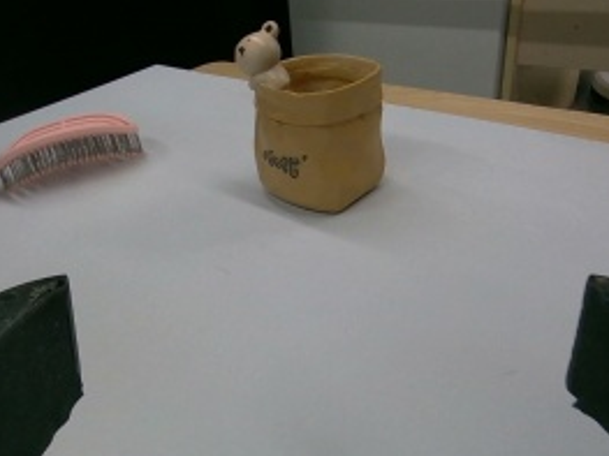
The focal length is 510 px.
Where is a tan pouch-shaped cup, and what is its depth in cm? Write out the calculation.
Location: (320, 133)
Edge pixels: (255, 133), (380, 133)
Span in pixels = 380 − 255 = 125 px
Real span ≈ 7.6 cm
Depth = focal length × real span ÷ span in pixels = 510 × 7.6 ÷ 125 = 31.0 cm
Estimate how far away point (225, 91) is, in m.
0.550
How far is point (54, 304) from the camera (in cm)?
8.1
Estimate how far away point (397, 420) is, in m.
0.188
